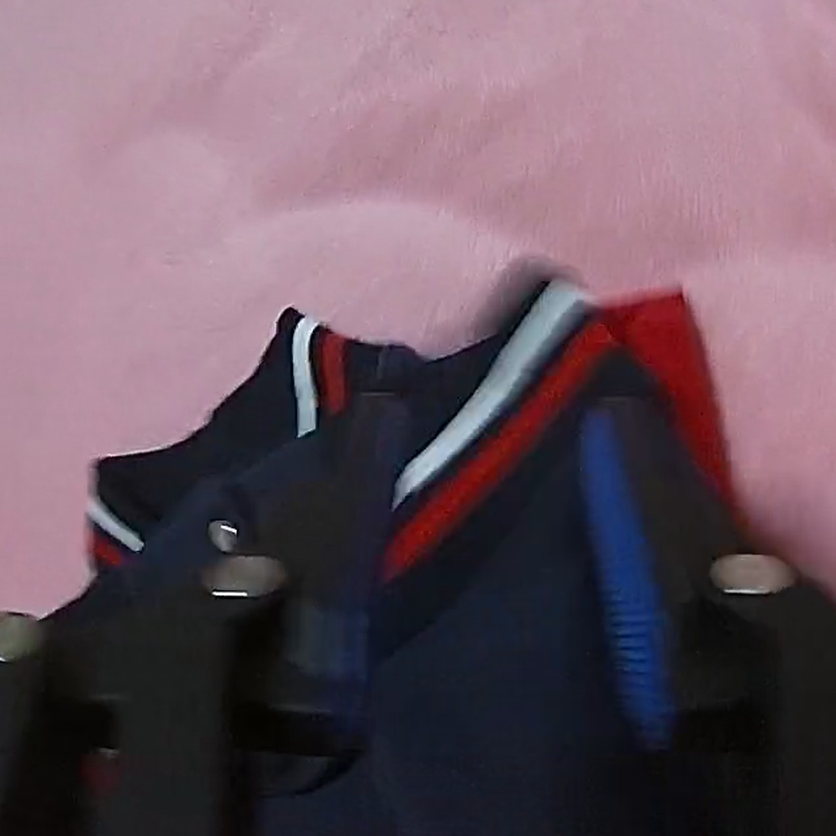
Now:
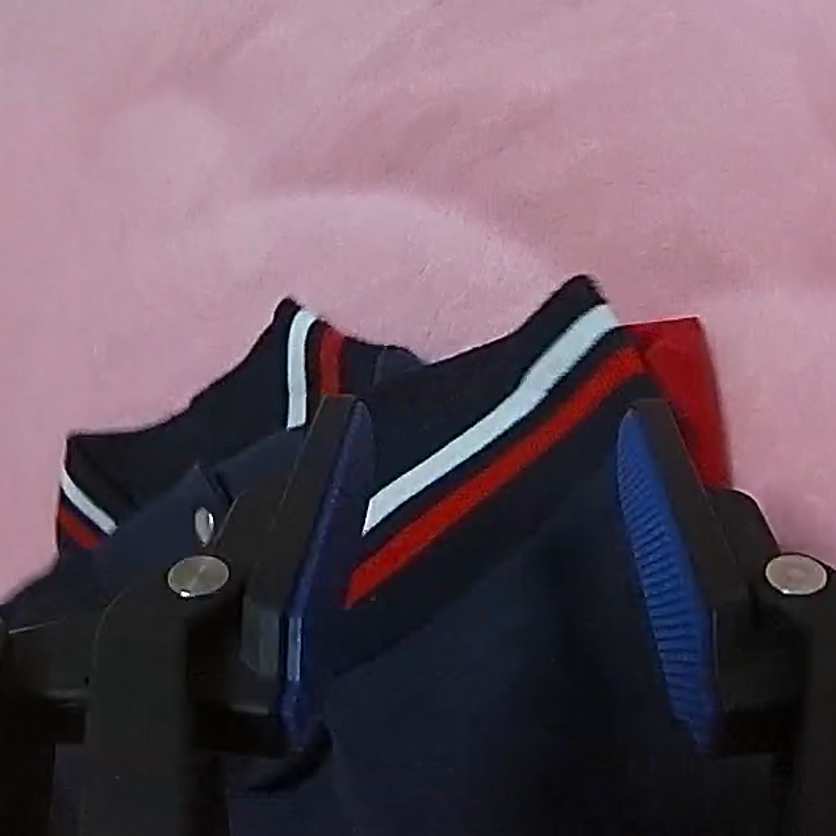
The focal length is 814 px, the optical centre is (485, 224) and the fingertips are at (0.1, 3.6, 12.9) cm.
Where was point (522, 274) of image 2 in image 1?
[512, 264]
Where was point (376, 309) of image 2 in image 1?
[375, 310]
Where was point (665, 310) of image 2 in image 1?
[649, 286]
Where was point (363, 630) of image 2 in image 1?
[384, 624]
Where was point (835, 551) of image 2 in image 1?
[824, 514]
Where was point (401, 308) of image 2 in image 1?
[399, 307]
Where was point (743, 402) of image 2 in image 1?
[732, 368]
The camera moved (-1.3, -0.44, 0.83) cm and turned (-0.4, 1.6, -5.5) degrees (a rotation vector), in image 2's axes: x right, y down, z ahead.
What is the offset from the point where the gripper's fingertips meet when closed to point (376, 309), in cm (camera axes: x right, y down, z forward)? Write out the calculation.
Same point in image 1: (375, 310)
Lens distortion: small
Without the rotation = (375, 310) rotated by (0.4, -1.6, 5.5) degrees = (344, 293)
Shift in x = 344 − 376 = -32 px
Pixels from centre = 344 − 485 = -141 px
Depth = (focal length × move right − pixels from centre × move ahead) / shift = (814 × (-1.3) − (-141) × 0.83) / (-32) = (-1058.2 − (-117.03)) / (-32) = -941.17 / (-32) = 29.4 cm
Right of the camera = (x − centre x) × depth / focal length = (376 − 485) × 29.4 / 814 = -3.9 cm
Down from the camera = (y − centre y) × depth / focal length = (309 − 224) × 29.4 / 814 = 3.1 cm
From the fingertips = (right, down, depth) − fingertips = (-3.9, 3.1, 29.4) − (0.1, 3.6, 12.9) = (-4.0, -0.5, 16.5) cm
Between the fingers? no
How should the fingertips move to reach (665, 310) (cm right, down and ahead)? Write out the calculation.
Same point in image 1: (649, 286)
Lens distortion: small
Without the rotation = (649, 286) rotated by (0.4, -1.6, 5.5) degrees = (619, 294)
Shift in x = 619 − 665 = -46 px
Pixels from centre = 619 − 485 = 134 px
Depth = (focal length × move right − pixels from centre × move ahead) / shift = (814 × (-1.3) − 134 × 0.83) / (-46) = (-1058.2 − 111.22) / (-46) = -1169.42 / (-46) = 25.4 cm
Right of the camera ≈ 5.8 cm
Down from the camera ≈ 2.7 cm
From the fingertips = (right, down, depth) − fingertips = (5.8, 2.7, 25.4) − (0.1, 3.6, 12.9) = (5.7, -0.9, 12.5) cm
Between the fingers? no
